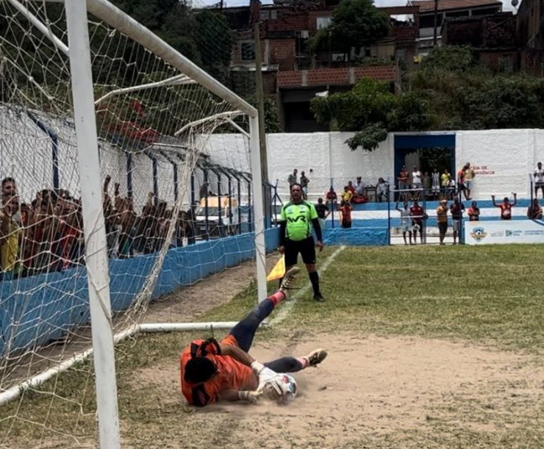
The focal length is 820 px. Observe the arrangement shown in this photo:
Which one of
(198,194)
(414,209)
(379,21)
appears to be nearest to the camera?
(198,194)

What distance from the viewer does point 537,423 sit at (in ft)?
18.4

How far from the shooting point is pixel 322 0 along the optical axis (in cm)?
7604

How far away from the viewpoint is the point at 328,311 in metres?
11.1

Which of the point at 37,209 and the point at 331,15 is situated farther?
the point at 331,15

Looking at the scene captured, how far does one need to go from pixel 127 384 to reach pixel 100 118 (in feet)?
12.4

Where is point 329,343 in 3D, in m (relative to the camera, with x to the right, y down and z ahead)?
(0.61, 1.27, 8.75)

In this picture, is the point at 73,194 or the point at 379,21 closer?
the point at 73,194

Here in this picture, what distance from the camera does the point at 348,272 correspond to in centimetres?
1720

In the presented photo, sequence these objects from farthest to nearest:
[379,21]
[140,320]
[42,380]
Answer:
[379,21]
[140,320]
[42,380]

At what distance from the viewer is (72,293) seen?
900 cm

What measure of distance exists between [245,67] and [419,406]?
3955cm

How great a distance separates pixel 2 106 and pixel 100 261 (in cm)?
357

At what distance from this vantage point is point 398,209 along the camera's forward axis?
3174 cm

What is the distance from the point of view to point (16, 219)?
313 inches

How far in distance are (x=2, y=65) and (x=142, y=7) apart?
21276mm

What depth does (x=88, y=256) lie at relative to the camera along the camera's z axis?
194 inches

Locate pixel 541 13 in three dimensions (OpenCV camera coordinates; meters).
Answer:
(18.89, -14.79, 58.85)

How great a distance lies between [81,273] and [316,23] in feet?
202

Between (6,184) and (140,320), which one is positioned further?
(140,320)

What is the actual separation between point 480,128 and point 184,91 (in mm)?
39652

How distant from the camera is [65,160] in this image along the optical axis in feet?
32.0

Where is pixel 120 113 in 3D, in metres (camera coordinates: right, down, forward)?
(-1.99, -1.46, 10.78)
